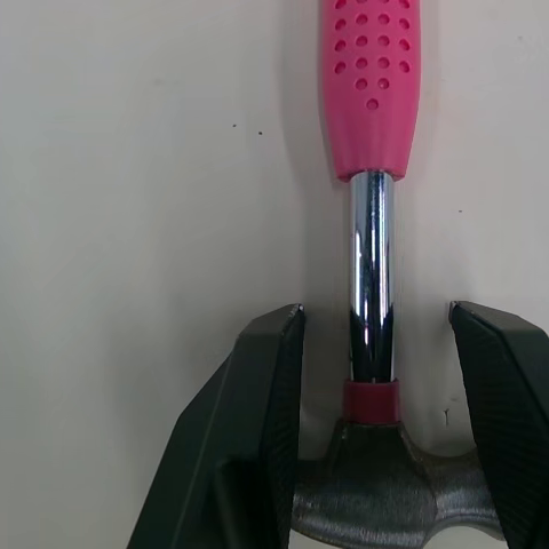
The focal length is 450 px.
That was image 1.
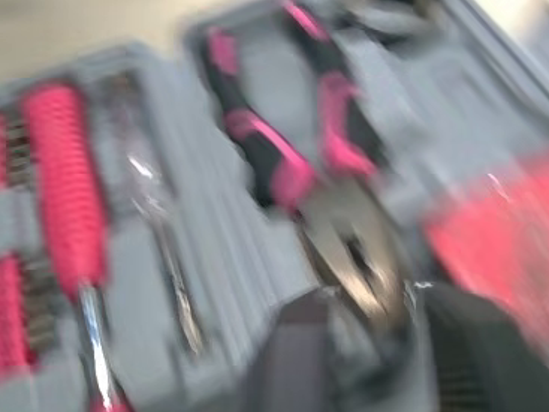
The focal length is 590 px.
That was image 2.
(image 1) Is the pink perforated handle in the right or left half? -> right
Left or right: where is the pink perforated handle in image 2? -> left
